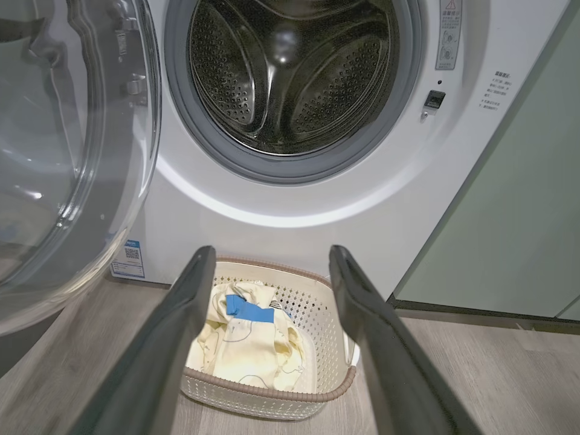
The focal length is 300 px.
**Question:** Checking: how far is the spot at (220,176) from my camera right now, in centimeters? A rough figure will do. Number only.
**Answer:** 48

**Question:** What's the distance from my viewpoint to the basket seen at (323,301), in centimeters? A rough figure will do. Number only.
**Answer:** 56

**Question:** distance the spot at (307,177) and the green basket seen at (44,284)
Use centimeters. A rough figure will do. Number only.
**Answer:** Not in frame.

